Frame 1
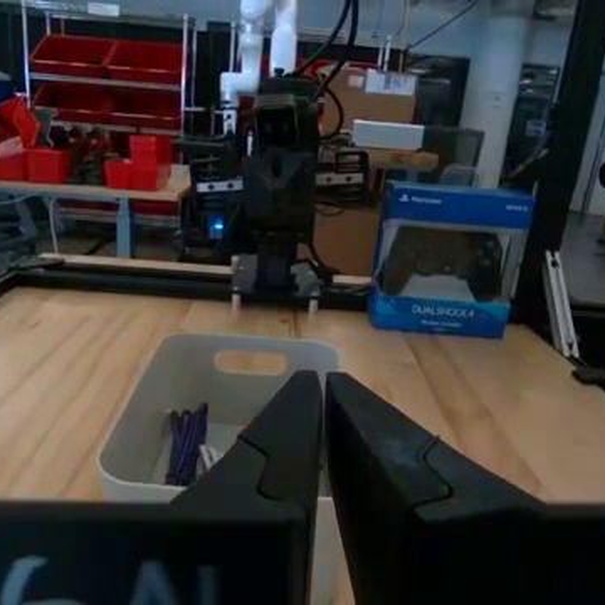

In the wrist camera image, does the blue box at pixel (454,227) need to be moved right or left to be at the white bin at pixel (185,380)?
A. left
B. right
A. left
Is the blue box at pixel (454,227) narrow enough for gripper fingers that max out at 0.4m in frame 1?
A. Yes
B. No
A. Yes
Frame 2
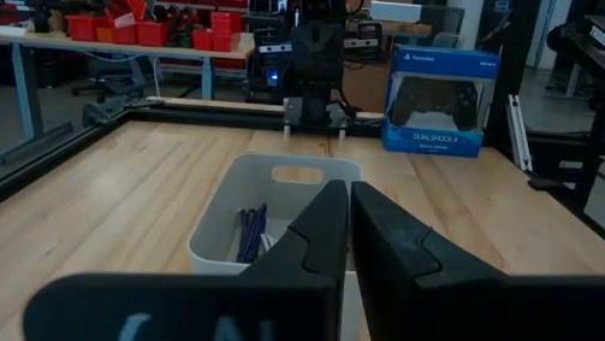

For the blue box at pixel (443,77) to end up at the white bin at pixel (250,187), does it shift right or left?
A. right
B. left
B. left
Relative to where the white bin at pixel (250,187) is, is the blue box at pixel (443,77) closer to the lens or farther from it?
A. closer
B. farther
B. farther
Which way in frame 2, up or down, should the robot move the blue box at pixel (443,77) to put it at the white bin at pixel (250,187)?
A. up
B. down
B. down
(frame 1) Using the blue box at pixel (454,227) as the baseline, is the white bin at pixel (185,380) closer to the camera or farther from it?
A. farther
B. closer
B. closer
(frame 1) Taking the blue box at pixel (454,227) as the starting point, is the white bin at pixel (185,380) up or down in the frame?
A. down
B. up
A. down
